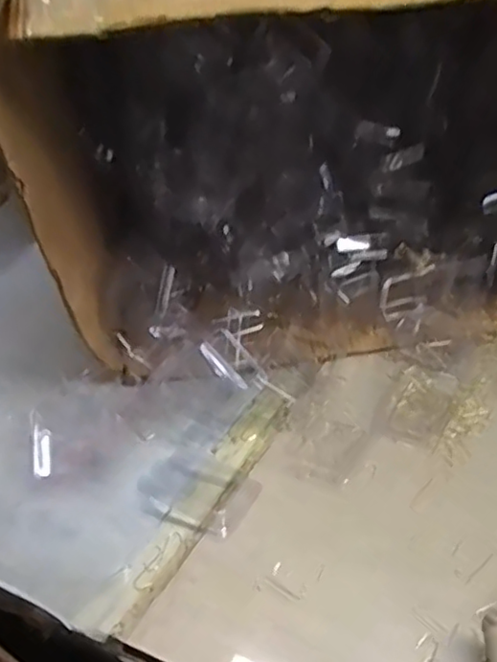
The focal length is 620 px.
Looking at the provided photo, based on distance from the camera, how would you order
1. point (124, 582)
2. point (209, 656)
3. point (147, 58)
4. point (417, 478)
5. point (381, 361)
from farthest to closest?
point (147, 58)
point (381, 361)
point (417, 478)
point (124, 582)
point (209, 656)

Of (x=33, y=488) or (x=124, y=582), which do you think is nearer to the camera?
(x=124, y=582)

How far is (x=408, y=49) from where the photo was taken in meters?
0.735

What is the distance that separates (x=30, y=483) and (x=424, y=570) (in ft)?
1.212

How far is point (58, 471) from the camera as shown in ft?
1.945

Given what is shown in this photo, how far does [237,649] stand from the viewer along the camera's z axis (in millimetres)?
431

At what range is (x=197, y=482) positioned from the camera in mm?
571

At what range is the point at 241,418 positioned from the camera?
64.0 cm

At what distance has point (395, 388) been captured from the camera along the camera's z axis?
64.4 cm

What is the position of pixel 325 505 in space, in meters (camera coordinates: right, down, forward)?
(0.069, 0.158, 0.532)

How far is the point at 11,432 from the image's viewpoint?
632 millimetres

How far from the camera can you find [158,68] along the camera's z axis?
81.8 centimetres

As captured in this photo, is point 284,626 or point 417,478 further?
point 417,478

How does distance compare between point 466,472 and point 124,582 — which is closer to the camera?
point 124,582

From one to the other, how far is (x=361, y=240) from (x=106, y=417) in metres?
0.345

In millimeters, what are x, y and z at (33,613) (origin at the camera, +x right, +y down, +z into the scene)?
(-176, 231, 481)

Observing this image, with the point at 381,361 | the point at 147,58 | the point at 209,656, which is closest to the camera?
the point at 209,656

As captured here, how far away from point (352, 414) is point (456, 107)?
375mm

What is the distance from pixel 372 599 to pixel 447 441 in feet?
0.631

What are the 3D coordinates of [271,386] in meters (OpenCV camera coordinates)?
(0.026, 0.064, 0.670)

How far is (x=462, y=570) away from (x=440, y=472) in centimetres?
10.9

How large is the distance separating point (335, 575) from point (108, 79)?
63.3cm

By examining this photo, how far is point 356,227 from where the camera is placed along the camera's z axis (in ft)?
2.443
